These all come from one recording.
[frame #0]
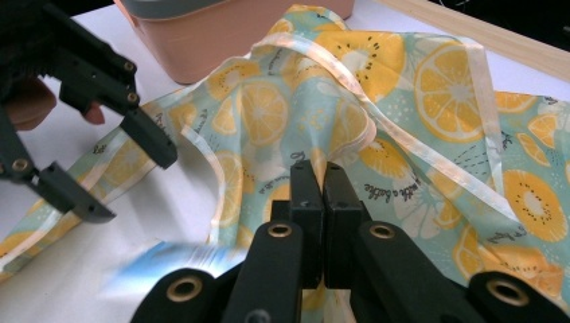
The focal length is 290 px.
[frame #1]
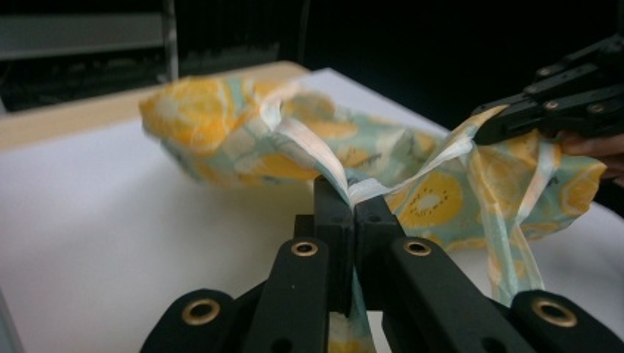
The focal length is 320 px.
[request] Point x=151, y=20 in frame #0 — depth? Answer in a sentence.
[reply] I'd estimate 24.8 centimeters.
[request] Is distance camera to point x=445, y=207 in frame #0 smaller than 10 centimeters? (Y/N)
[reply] N
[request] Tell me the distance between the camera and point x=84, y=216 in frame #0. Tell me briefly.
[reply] Roughly 15.2 centimeters from the viewpoint.
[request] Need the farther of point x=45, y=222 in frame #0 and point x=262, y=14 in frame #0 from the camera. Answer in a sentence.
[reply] Point x=262, y=14 in frame #0 sits farther back.
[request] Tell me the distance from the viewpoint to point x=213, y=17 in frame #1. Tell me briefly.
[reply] Approximately 182.2 centimeters.
